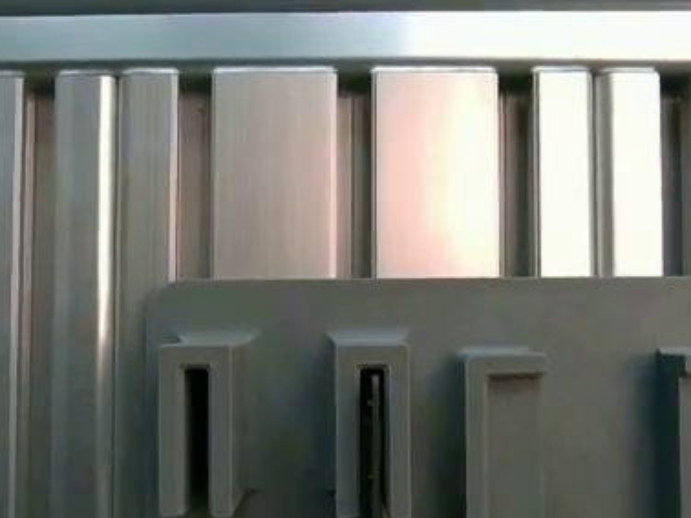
From the lens, the point at x=191, y=152 is about 0.180 metres away.
The distance between the lens and the point at x=563, y=44 is 0.182 metres.
The nearer to the camera, of the stick @ x=370, y=447 and the point at x=410, y=19, is the stick @ x=370, y=447.
